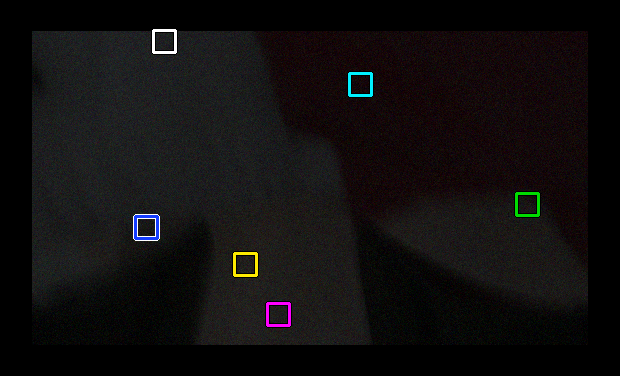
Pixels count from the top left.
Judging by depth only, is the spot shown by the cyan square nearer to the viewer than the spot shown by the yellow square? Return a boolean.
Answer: True
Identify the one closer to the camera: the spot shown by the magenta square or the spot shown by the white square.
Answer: spot shown by the white square
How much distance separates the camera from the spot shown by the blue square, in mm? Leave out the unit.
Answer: 371
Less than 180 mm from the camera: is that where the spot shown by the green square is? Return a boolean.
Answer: False
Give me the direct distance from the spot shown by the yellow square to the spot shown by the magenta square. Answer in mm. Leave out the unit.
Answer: 63
